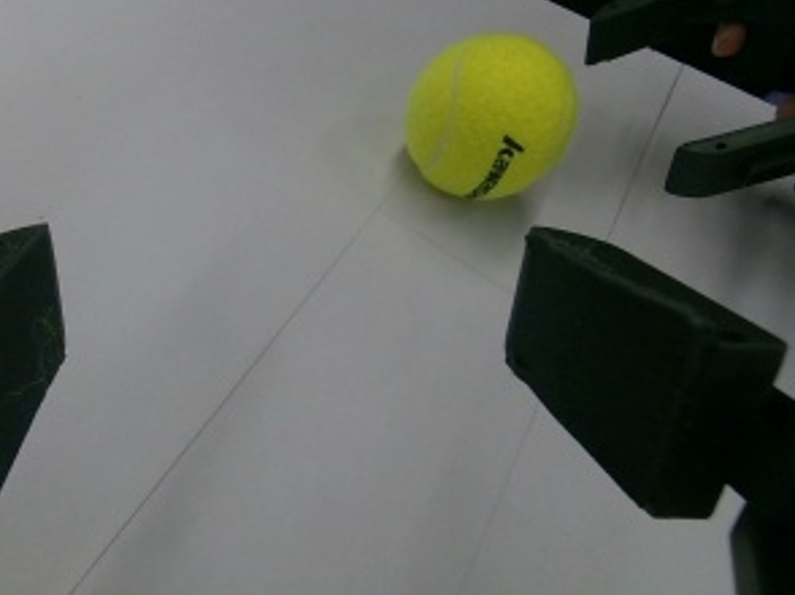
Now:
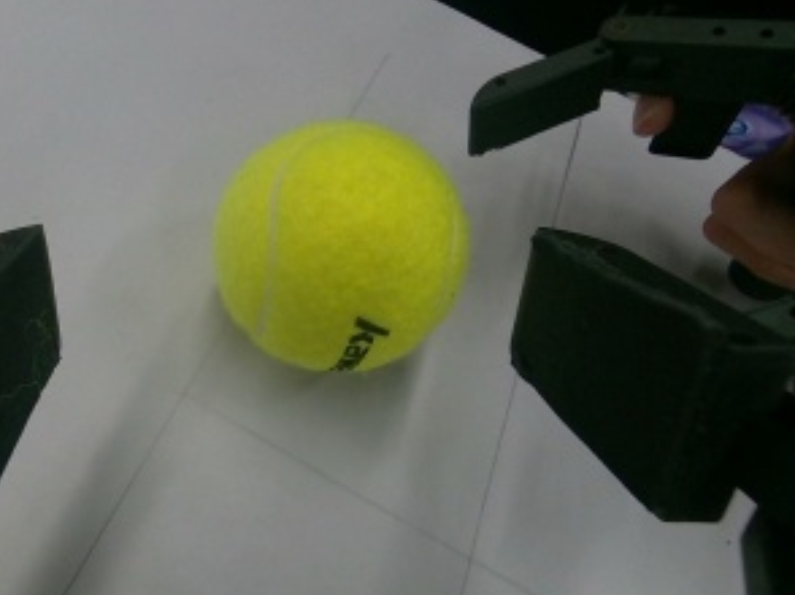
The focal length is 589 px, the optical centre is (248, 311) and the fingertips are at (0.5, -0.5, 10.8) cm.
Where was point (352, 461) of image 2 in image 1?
[490, 261]
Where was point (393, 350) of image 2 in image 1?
[522, 178]
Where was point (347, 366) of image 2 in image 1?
[491, 181]
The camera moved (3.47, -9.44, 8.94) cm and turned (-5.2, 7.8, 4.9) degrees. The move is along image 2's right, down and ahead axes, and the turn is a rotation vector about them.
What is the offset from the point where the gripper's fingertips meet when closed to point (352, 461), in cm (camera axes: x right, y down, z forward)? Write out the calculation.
Same point in image 1: (490, 261)
Lens distortion: small
Without the rotation = (490, 261) rotated by (5.2, -7.8, -4.9) degrees = (396, 193)
Shift in y = 193 - 461 = -268 px
Pixels from centre = 193 - 311 = -118 px
Depth = (focal length * move down - pixels from centre * move ahead) / shift = (589 * (-9.44) - (-118) * 8.94) / (-268) = (-5560.16 - (-1054.92)) / (-268) = -4505.24 / (-268) = 16.8 cm
Right of the camera = (x - centre x) * depth / focal length = (352 - 248) * 16.8 / 589 = 3.0 cm
Down from the camera = (y - centre y) * depth / focal length = (461 - 311) * 16.8 / 589 = 4.3 cm
Offset = (right, down, depth) - fingertips = (3.0, 4.3, 16.8) - (0.5, -0.5, 10.8) = (2.5, 4.8, 6.0) cm
Would closing now pinch that exact spot? no
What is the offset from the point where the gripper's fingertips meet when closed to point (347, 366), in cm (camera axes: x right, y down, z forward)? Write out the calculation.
Same point in image 1: (491, 181)
Lens distortion: small
Without the rotation = (491, 181) rotated by (5.2, -7.8, -4.9) degrees = (393, 114)
Shift in y = 114 - 366 = -252 px
Pixels from centre = 114 - 311 = -197 px
Depth = (focal length * move down - pixels from centre * move ahead) / shift = (589 * (-9.44) - (-197) * 8.94) / (-252) = (-5560.16 - (-1761.18)) / (-252) = -3798.98 / (-252) = 15.1 cm
Right of the camera = (x - centre x) * depth / focal length = (347 - 248) * 15.1 / 589 = 2.5 cm
Down from the camera = (y - centre y) * depth / focal length = (366 - 311) * 15.1 / 589 = 1.4 cm
Offset = (right, down, depth) - fingertips = (2.5, 1.4, 15.1) - (0.5, -0.5, 10.8) = (2.0, 1.9, 4.3) cm
Would closing now pinch that exact spot? no
